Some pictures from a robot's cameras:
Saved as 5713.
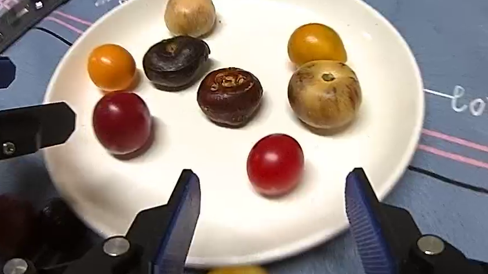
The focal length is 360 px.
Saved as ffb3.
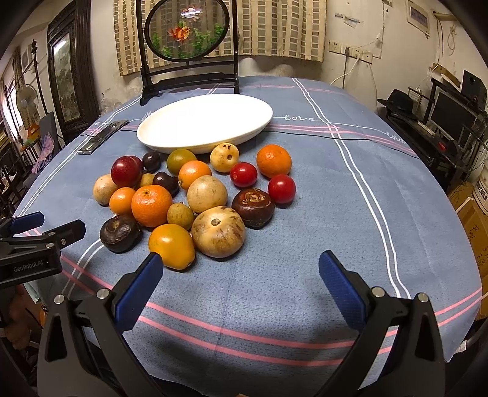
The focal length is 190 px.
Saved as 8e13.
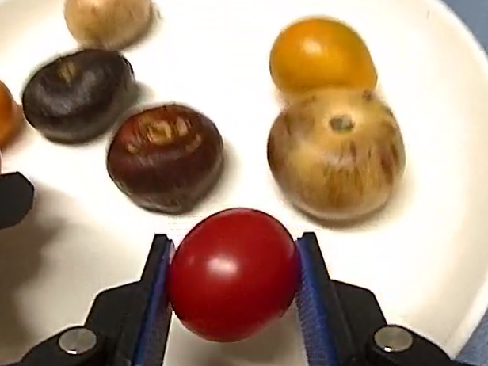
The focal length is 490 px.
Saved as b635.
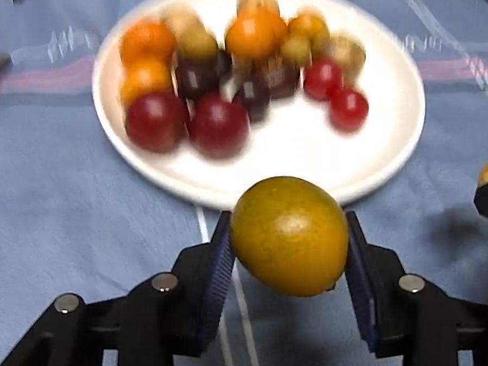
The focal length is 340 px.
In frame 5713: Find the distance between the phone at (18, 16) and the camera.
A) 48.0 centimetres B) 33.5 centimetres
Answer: B) 33.5 centimetres
